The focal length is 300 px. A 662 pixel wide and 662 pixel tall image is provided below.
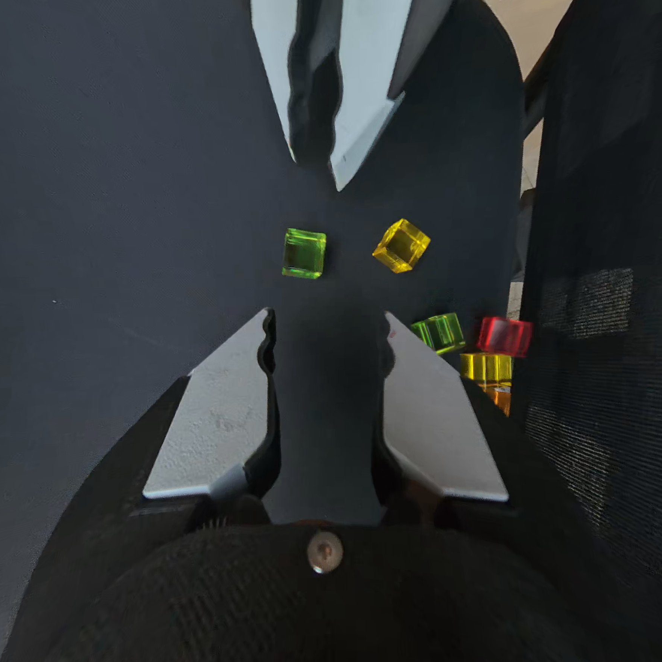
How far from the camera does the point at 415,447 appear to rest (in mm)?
71

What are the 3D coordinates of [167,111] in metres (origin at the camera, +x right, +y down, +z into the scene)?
(-0.102, -0.135, 0.192)

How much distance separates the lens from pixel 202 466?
6.6 centimetres

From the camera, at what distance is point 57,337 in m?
0.18

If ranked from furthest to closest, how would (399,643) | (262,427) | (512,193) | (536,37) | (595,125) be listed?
(536,37) → (512,193) → (595,125) → (262,427) → (399,643)

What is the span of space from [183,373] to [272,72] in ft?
0.56

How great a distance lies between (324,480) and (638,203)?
233mm

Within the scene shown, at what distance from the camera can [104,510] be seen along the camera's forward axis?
5.7 centimetres

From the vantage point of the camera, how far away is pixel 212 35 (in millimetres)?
195

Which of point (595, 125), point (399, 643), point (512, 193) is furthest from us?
point (512, 193)

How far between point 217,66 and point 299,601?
0.869ft

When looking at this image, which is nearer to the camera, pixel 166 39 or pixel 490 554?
pixel 490 554

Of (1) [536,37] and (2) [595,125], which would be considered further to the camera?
(1) [536,37]

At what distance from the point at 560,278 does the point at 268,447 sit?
20.9cm

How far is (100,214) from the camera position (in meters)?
0.19

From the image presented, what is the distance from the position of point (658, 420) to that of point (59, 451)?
0.30 m

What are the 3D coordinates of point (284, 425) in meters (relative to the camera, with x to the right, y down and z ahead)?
(-0.032, 0.066, 0.205)

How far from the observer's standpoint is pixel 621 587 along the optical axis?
12.6cm

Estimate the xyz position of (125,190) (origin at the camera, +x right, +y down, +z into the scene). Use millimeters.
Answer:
(-126, -85, 188)

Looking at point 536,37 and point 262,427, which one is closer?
point 262,427

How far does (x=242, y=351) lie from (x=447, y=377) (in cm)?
6.7

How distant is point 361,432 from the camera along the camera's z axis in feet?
0.71

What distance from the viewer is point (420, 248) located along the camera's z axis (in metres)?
0.21
